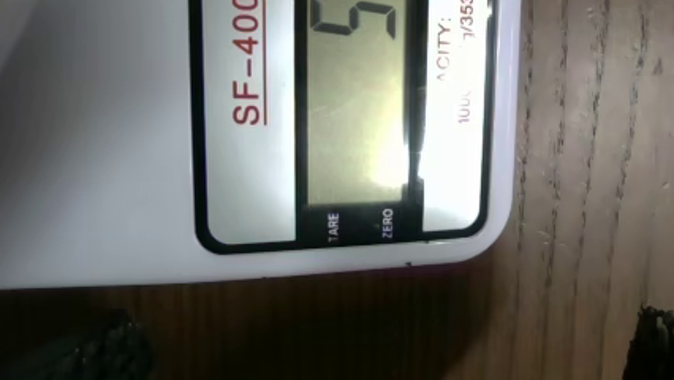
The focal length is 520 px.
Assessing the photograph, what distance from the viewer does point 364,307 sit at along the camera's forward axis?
0.122m

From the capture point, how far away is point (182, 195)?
9.2 cm

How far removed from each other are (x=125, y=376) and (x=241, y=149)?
46 mm

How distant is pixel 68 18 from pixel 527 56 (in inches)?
3.59

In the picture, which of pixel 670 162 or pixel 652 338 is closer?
pixel 652 338

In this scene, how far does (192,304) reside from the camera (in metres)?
0.120

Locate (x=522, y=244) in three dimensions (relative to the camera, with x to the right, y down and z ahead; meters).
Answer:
(0.045, 0.013, 0.122)

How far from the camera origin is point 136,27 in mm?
86

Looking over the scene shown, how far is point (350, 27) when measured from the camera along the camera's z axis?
9.2 cm

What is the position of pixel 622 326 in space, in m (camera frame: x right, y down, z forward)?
(0.074, 0.036, 0.128)

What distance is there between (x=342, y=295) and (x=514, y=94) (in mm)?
60

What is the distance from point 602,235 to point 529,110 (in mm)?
37

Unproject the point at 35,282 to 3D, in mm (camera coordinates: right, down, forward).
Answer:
(-50, 15, 93)

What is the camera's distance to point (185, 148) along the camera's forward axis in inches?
3.57

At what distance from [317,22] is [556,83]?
2.37 inches

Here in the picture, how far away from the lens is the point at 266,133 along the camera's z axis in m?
0.093

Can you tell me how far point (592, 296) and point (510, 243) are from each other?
2.7 centimetres

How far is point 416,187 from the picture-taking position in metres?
0.100

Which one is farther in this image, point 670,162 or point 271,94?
point 670,162

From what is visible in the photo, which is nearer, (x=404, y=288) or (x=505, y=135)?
(x=505, y=135)

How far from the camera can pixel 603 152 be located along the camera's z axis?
0.119m
